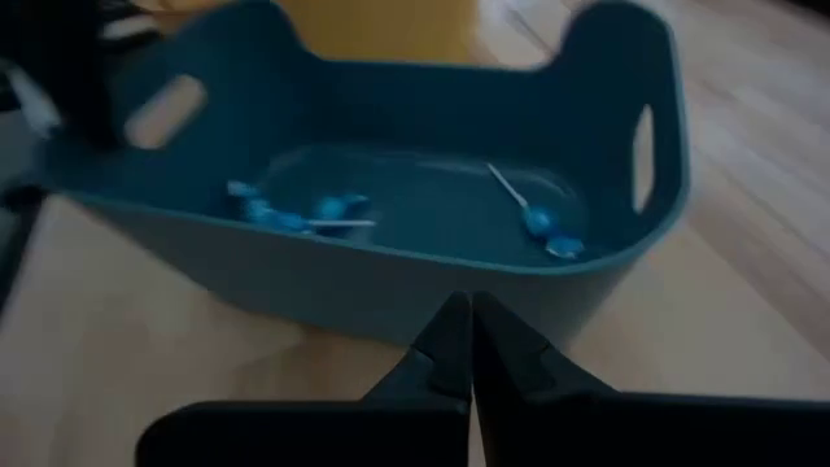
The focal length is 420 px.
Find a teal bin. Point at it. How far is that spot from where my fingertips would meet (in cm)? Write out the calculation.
Where the fingertips would meet: at (458, 307), depth ≈ 10.9 cm
Teal bin: at (313, 127), depth ≈ 33.8 cm
Forward = object depth - fingertip depth = 33.8 - 10.9 = 22.9 cm
Right of the fingertips ≈ -9.5 cm
Down from the fingertips ≈ -10.5 cm
Straight-line distance = √(forward² + right² + down²) = √(22.9² + (-9.5)² + (-10.5)²) = 26.9 cm
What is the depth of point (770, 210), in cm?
26.6
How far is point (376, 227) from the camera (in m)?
0.287
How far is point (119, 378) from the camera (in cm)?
24.8
